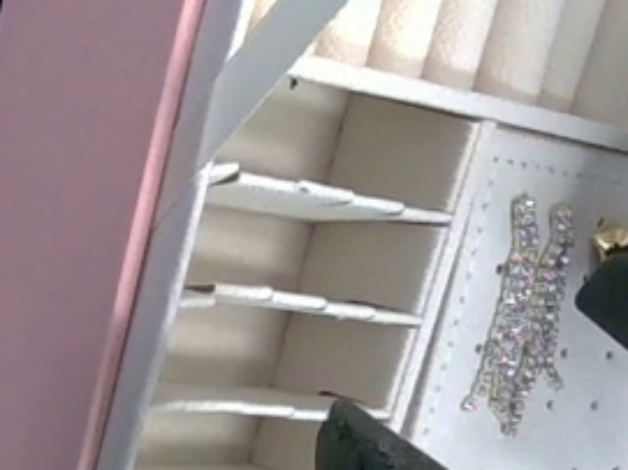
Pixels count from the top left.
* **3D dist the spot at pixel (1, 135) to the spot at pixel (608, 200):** 0.126 m.
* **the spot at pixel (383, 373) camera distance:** 0.198 m.
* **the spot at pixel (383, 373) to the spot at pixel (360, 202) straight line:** 0.039 m.
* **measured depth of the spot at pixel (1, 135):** 0.196 m.
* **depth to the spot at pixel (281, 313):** 0.214 m.
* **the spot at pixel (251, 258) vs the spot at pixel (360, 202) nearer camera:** The spot at pixel (360, 202).
